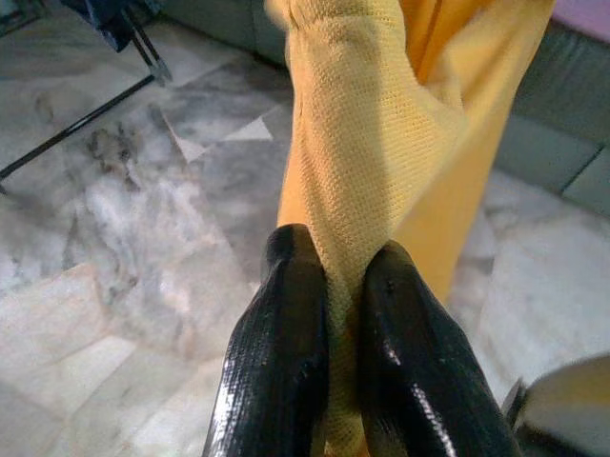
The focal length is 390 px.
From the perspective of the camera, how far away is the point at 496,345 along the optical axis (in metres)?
0.76

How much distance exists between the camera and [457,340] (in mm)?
62

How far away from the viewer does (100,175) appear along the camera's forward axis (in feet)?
3.32

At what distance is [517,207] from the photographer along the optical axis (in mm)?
923

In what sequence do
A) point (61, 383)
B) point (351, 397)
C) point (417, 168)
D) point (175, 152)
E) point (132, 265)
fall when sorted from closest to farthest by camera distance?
point (351, 397)
point (417, 168)
point (61, 383)
point (132, 265)
point (175, 152)

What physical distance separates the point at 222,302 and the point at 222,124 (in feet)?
1.82

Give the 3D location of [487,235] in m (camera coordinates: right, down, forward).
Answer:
(0.419, 0.019, 0.889)

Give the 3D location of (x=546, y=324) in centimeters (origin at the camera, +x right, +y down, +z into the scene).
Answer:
(48.6, 19.7, 77.3)

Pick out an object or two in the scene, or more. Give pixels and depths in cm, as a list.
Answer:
- yellow fabric (353,162): 7.8 cm

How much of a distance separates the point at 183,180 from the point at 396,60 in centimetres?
97.1

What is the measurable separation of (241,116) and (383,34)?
110.2 cm

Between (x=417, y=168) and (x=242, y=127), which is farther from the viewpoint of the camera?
(x=242, y=127)

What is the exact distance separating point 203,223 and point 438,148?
2.840 ft

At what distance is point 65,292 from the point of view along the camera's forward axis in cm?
83.0

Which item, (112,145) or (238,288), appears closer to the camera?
(238,288)

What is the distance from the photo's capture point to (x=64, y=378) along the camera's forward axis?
735 mm

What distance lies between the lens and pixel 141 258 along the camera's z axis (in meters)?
0.87

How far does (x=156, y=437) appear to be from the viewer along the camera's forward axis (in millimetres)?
672
